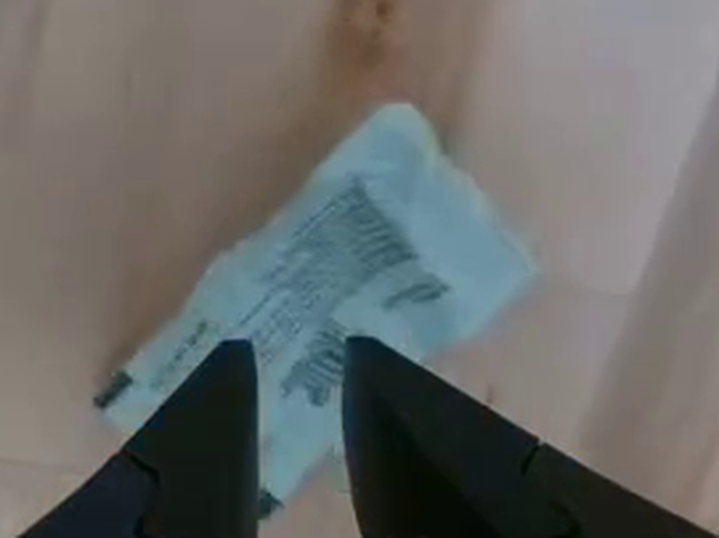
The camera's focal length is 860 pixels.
point-to-point distance point (518, 178)–point (683, 441) (centimeters):
6
the packet @ (327, 295) depth value (centimeters):
13
camera-nearest of point (518, 178) and point (683, 441):
point (518, 178)
lens-to-point (622, 314) distance (centimeters):
15
point (309, 348) depth value (centimeters):
13
